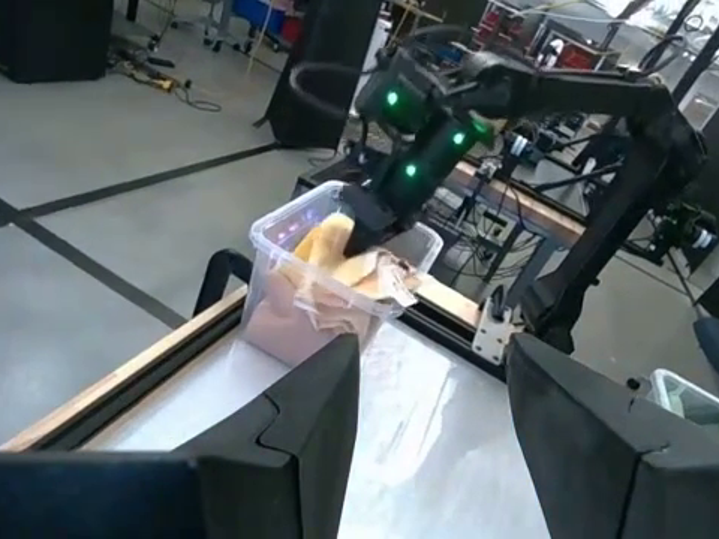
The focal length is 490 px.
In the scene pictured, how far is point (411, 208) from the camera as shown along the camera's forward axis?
0.546 m

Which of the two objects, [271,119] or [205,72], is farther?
[205,72]

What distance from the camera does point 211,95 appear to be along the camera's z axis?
13.622 feet

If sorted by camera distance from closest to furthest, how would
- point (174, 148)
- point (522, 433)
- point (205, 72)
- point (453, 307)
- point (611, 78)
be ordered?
point (522, 433) < point (611, 78) < point (453, 307) < point (174, 148) < point (205, 72)

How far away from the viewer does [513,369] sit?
96 millimetres

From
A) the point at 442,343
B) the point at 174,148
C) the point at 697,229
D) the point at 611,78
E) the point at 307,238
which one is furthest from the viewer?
the point at 174,148

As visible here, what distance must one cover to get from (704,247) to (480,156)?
0.852m

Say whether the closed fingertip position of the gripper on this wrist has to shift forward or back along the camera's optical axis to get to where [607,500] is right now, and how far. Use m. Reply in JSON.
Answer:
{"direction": "back", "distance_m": 0.045}

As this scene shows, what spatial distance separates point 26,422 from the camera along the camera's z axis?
1.346 metres

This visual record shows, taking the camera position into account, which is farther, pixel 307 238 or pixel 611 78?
pixel 307 238

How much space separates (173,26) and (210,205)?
3.625 m

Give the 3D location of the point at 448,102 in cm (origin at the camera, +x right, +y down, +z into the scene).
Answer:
(9.0, -16.7, 48.0)

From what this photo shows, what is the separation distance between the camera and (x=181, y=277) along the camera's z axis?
2093mm

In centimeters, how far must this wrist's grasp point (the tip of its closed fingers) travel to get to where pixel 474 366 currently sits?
66.4

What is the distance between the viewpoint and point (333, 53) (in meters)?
3.422

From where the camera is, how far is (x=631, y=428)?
0.061 meters

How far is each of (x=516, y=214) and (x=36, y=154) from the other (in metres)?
2.304

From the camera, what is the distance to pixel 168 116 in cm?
348.1

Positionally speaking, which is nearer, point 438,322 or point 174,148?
point 438,322

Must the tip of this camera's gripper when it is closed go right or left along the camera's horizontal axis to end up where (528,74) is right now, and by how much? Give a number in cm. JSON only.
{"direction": "right", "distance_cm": 15.2}

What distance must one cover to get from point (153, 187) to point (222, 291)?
218.4 centimetres

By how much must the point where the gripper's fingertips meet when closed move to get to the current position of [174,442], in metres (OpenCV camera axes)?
(-0.191, 0.143, 0.359)

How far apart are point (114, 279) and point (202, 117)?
210.5 centimetres

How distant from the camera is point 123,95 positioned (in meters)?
3.482

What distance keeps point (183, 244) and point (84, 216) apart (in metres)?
0.425

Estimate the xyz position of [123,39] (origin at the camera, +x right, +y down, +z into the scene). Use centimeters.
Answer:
(-201.1, -197.0, 429.5)

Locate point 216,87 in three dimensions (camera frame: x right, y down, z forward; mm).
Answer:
(-1242, -1593, 4344)
